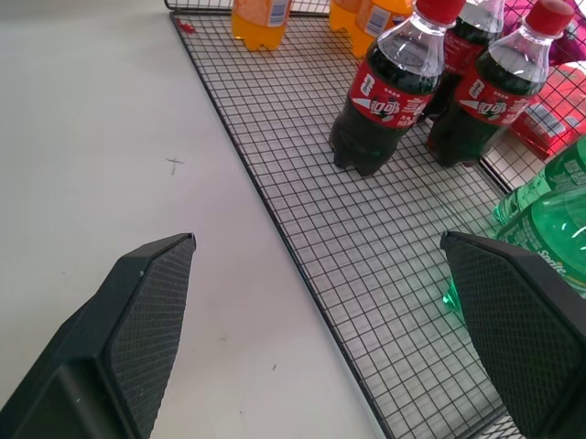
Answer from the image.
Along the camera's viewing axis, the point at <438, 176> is 14 inches out.
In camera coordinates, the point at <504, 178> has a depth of 15 inches.
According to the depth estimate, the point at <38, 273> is 8 inches from the camera.
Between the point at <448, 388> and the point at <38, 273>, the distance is 11 inches.
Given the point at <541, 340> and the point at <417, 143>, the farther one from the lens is the point at <417, 143>.
